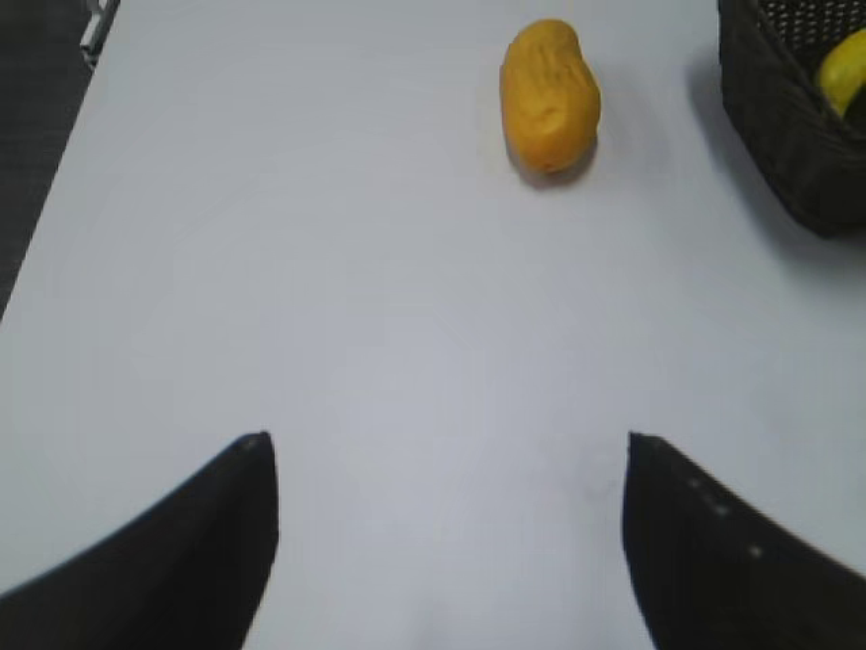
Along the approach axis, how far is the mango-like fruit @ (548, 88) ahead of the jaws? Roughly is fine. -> About 34 centimeters.
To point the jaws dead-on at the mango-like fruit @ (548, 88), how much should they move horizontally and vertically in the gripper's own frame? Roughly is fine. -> Right by 7 centimeters; up by 5 centimeters.
